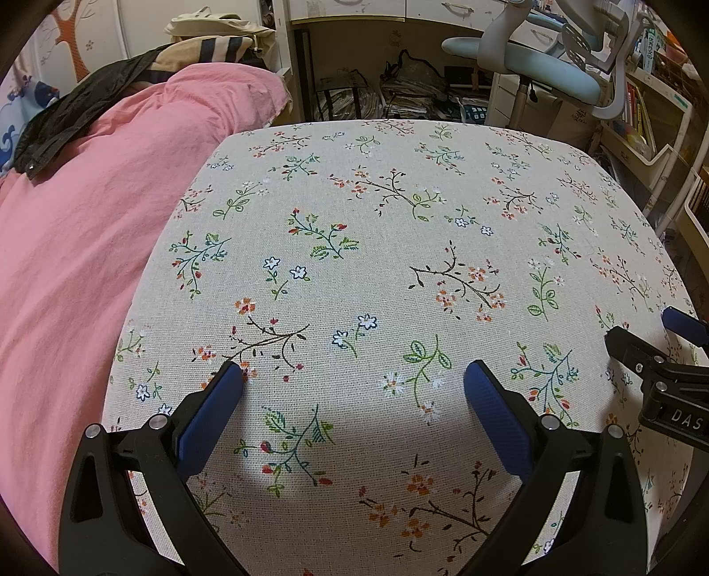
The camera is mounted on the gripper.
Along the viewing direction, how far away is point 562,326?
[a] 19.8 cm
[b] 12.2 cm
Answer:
b
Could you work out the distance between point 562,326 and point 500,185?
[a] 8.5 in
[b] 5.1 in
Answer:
b
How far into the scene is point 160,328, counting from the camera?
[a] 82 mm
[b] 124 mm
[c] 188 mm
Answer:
b
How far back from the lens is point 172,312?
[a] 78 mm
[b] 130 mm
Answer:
b
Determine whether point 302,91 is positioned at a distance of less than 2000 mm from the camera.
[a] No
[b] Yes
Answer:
b
